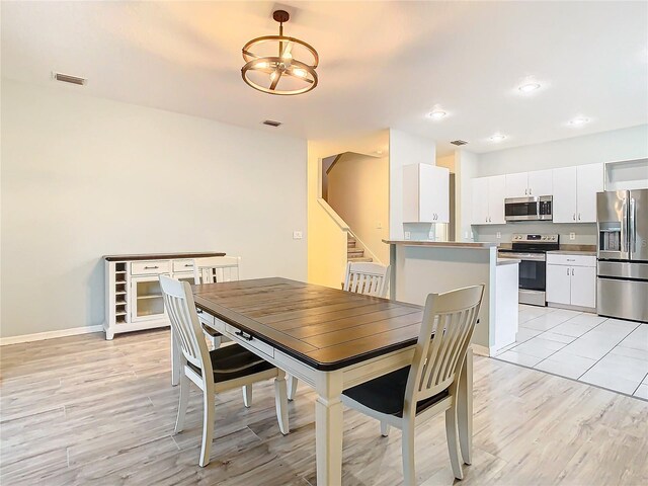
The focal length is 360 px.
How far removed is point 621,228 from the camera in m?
4.71

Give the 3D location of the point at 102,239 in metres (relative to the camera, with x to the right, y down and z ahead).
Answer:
(-2.55, -0.04, 4.15)

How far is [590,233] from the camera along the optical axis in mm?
5695

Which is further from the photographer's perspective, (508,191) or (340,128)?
(508,191)

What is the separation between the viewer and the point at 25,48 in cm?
297

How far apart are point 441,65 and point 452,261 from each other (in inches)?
72.3

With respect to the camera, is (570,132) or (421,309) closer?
(421,309)

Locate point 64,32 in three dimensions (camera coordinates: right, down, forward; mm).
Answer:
(-1969, -1592, 2730)

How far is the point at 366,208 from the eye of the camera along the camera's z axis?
7.67 meters

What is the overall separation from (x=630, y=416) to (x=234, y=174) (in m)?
4.74

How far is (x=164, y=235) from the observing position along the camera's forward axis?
14.9 ft

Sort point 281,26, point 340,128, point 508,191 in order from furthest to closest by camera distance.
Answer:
point 508,191 > point 340,128 > point 281,26

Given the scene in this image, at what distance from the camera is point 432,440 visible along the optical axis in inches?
79.7

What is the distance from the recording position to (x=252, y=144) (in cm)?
526

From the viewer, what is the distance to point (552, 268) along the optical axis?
5465mm

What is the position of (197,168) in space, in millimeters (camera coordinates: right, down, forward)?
(-1670, -986, 4773)

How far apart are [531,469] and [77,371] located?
332cm

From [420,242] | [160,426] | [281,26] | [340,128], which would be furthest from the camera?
[340,128]

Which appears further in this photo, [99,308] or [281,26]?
[99,308]

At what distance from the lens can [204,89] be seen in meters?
3.79

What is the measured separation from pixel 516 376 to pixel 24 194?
4.98 metres

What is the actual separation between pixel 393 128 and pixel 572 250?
3.48 m

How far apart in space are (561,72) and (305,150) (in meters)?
3.53
